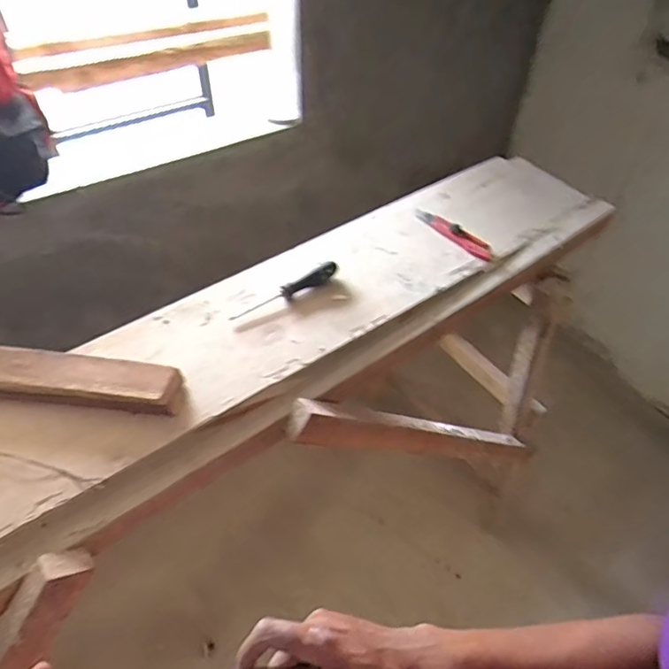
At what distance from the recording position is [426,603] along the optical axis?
58.62 inches

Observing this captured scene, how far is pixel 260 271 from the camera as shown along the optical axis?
88.6 centimetres

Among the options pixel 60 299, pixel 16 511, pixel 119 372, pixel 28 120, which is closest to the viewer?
pixel 16 511

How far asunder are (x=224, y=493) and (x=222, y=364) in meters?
0.785

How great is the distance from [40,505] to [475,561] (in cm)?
125.5

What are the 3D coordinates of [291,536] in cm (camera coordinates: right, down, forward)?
(-11.8, 55.4, 145.3)

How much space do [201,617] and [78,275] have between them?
0.914m

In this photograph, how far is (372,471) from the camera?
1.503m

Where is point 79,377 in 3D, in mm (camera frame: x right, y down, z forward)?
(-330, 55, 685)

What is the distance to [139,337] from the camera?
777 millimetres

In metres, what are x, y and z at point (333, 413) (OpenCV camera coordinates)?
(-0.002, 0.108, 0.724)

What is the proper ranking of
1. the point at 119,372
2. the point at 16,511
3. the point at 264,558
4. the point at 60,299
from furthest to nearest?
1. the point at 264,558
2. the point at 60,299
3. the point at 119,372
4. the point at 16,511

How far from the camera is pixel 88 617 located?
48.30 inches

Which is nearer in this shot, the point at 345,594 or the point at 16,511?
the point at 16,511

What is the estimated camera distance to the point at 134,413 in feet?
2.211

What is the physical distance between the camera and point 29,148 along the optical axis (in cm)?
103.6

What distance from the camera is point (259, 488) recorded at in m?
1.453

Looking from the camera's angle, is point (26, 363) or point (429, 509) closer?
point (26, 363)

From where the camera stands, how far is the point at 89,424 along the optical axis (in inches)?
26.36

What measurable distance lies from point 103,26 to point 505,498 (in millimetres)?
1746

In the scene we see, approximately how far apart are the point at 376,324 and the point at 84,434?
0.428 meters

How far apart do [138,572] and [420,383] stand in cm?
92.7

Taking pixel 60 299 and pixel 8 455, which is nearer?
pixel 8 455
